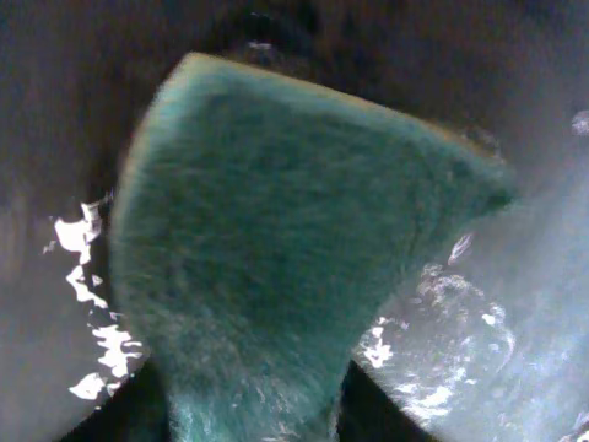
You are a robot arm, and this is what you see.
### Fingertips: closer than 0.026 m to the green sponge at column 273, row 221? Write 1 for yes and 0 for no.
0

